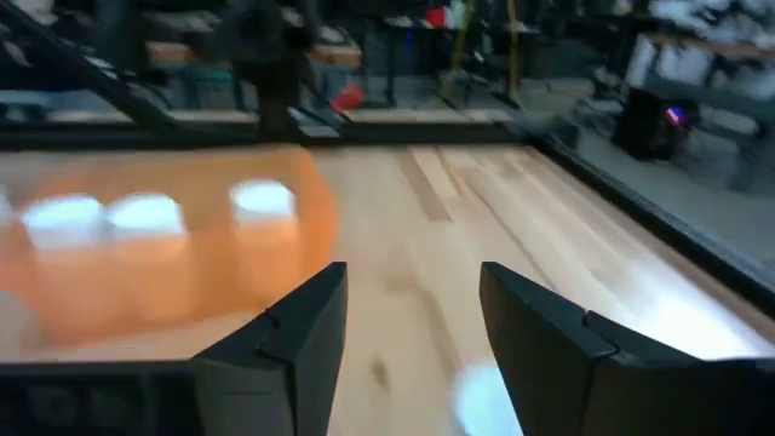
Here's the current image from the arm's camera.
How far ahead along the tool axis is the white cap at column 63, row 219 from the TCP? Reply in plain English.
The white cap at column 63, row 219 is 10.5 centimetres ahead.
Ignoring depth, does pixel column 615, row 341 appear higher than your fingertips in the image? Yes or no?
No.
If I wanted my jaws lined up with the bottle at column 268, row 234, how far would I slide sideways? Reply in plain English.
Close to 8.1 centimetres left.
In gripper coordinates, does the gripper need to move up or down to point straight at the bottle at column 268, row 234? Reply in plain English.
To aim directly at the bottle at column 268, row 234, the end effector must shift, in its own frame, down.
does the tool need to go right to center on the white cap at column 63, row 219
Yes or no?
No.
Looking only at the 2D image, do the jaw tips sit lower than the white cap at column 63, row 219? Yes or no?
Yes.
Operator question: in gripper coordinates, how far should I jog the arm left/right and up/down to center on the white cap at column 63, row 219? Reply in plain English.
Move the gripper 18.8 centimetres left and 2.2 centimetres down.
